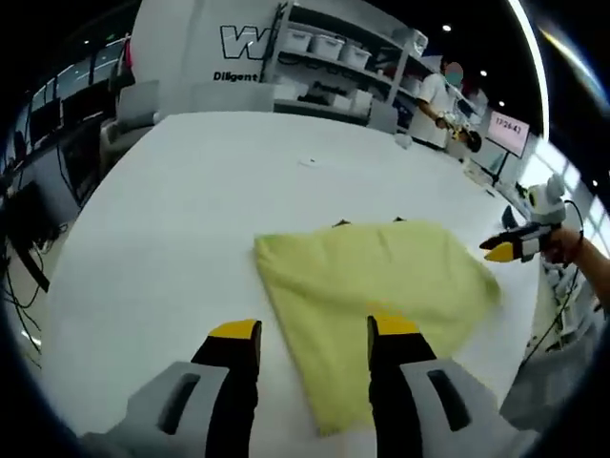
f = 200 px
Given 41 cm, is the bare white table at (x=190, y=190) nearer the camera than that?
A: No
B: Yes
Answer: B: Yes
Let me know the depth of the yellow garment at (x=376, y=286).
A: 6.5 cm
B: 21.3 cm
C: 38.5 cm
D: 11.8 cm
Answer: B: 21.3 cm
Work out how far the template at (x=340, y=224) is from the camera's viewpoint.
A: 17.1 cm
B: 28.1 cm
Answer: B: 28.1 cm
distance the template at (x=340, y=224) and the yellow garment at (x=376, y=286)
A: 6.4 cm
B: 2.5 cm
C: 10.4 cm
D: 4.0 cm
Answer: C: 10.4 cm
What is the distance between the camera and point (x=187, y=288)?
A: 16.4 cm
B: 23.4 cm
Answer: A: 16.4 cm
